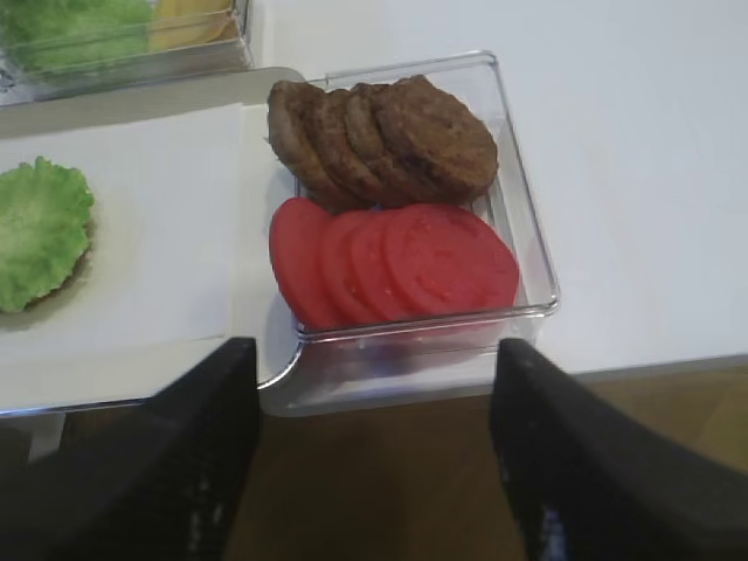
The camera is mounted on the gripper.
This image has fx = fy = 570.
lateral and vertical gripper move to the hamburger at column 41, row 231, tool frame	left by 21.5 cm and down by 5.0 cm
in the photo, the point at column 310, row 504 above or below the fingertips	below
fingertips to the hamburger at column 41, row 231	33.4 cm
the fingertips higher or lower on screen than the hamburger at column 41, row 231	lower
